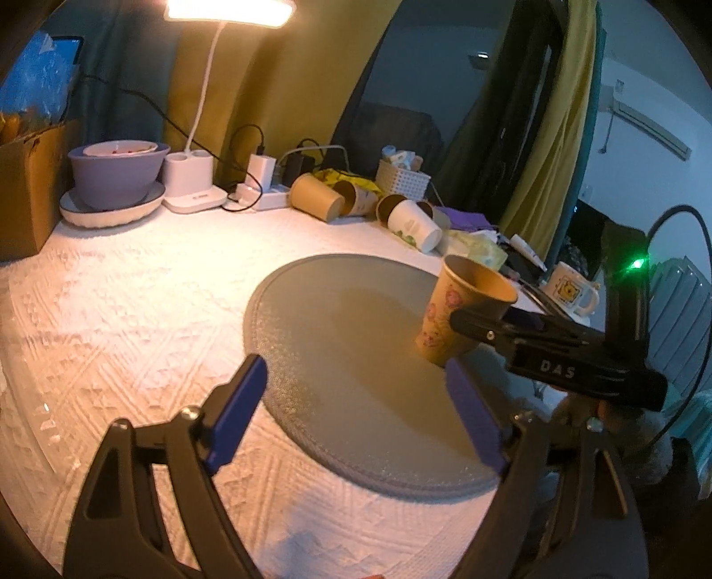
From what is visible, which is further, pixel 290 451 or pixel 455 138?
pixel 455 138

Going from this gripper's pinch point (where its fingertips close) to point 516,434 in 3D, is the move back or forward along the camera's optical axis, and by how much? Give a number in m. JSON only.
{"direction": "back", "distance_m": 0.067}

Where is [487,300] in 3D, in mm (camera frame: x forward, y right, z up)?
(185, 98, -9)

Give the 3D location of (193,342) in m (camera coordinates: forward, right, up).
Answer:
(0.172, -0.117, -0.039)

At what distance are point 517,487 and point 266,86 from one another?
54.5 cm

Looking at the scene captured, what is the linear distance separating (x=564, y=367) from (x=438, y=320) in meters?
0.115

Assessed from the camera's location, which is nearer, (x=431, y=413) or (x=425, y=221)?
(x=431, y=413)

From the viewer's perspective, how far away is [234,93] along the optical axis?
0.324m

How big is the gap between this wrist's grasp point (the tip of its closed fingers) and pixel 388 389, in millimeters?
81

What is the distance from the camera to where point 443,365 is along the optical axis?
0.758 ft

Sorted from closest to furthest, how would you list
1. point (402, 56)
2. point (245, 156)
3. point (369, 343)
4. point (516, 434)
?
point (516, 434), point (369, 343), point (245, 156), point (402, 56)

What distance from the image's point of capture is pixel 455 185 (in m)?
1.196

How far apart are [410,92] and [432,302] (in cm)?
76.3

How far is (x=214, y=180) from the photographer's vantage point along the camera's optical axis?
0.410 meters

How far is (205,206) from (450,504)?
454 mm

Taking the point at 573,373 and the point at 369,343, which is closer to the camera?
the point at 573,373

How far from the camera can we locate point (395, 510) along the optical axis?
0.386 feet

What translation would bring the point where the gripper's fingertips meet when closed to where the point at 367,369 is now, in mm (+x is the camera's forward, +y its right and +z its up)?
(76, 11, -29)

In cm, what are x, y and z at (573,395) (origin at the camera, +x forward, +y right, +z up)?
(13.9, 16.0, -7.8)

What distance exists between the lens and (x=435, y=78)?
69.4 cm

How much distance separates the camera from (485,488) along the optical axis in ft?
0.446

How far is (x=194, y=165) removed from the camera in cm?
34.2

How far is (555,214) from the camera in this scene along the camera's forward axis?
0.983 m

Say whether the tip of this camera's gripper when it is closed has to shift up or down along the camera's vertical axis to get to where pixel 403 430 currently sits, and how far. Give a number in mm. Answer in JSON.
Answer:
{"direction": "down", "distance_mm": 63}

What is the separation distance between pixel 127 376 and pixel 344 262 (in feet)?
0.907

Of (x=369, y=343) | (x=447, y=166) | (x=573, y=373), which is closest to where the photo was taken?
(x=573, y=373)

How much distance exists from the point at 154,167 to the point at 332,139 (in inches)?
15.66
